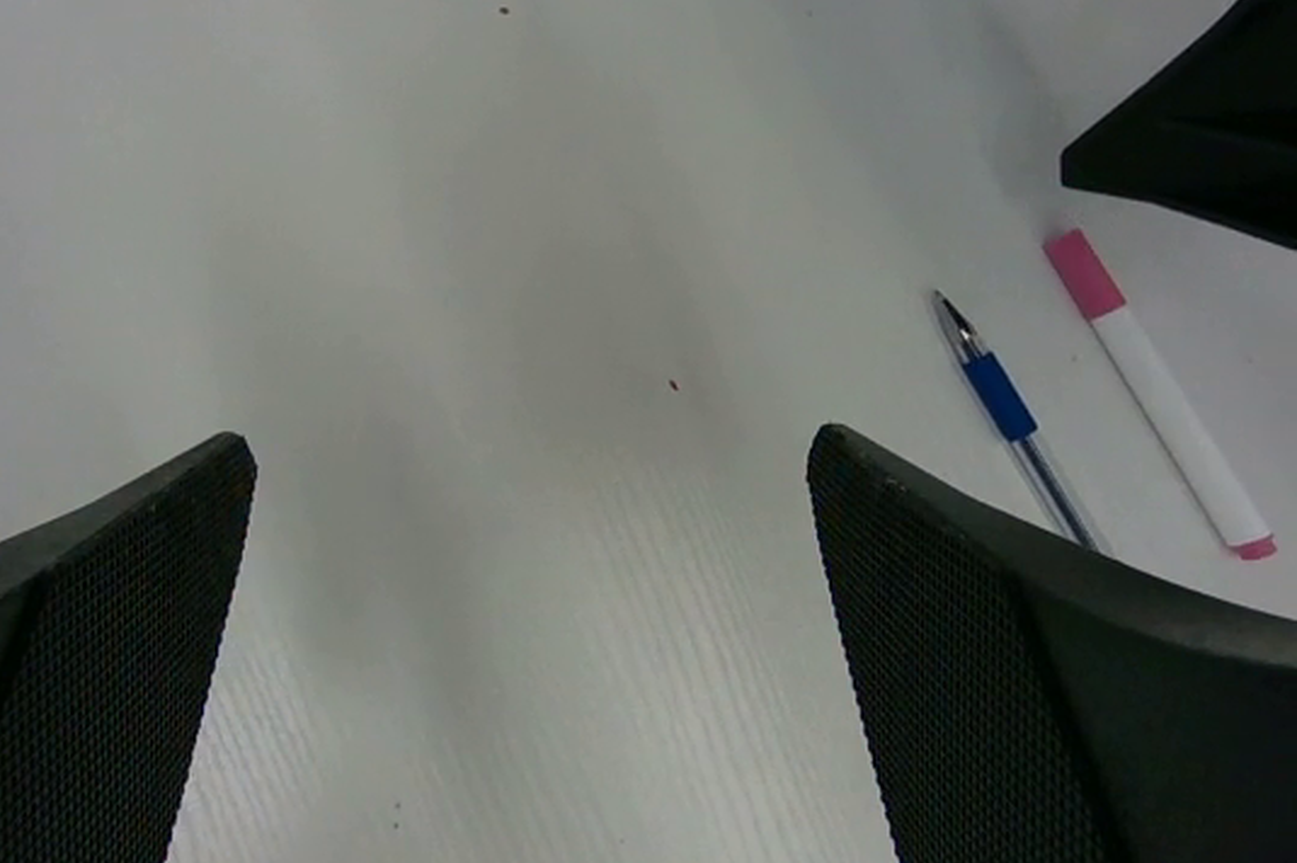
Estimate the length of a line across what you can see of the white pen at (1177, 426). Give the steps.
True size ≈ 12.7 cm
Edge pixels: (1057, 233), (1259, 558)
Size in the image = √((1259 - 1057)² + (558 - 233)²) = 383 px
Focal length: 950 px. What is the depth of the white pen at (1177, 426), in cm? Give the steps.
Depth = focal length · true size / size in the image = 950 · 12.7 / 383 = 31.5 cm
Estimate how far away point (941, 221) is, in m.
0.327
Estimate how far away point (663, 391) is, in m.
0.297
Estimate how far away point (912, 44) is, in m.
0.343
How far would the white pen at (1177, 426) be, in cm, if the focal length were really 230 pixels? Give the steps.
Depth = focal length · true size / size in the image = 230 · 12.7 / 383 = 7.6 cm
